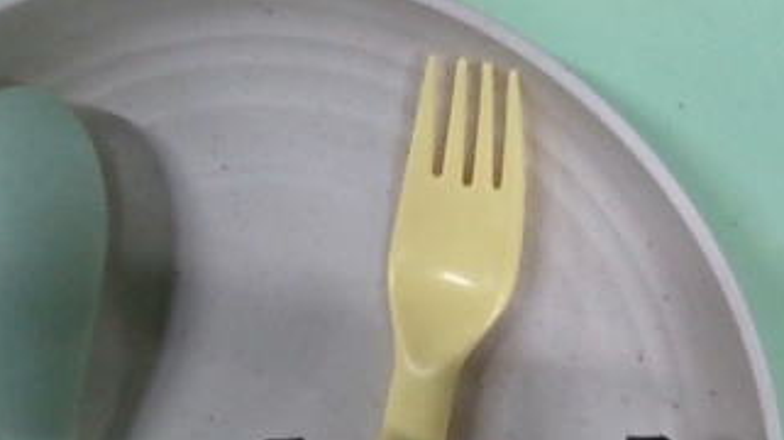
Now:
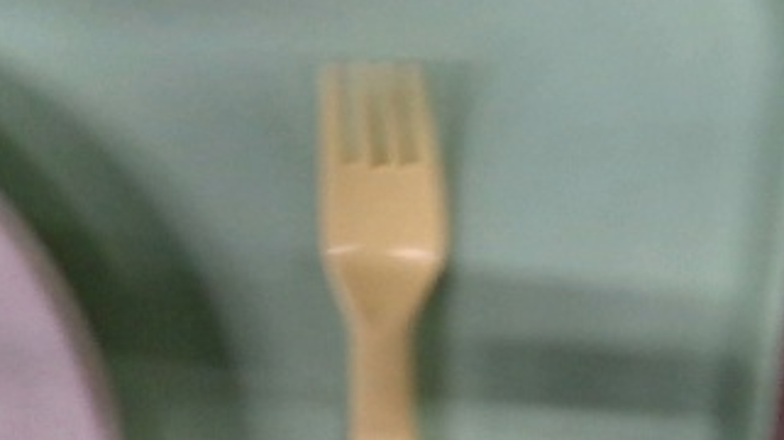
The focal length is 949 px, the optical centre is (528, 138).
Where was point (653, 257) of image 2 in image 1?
out of view
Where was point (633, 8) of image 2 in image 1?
out of view
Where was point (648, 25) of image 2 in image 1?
out of view
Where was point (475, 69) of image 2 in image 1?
out of view
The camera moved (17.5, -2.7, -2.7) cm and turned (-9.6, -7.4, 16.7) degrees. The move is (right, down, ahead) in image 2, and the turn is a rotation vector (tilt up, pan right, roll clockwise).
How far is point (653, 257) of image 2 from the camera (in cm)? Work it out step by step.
In image 1: out of view, so can't triangulate
Depth by eye ~ 19.7 cm
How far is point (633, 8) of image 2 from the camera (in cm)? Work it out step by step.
In image 1: out of view, so can't triangulate
Depth by eye ~ 18.6 cm
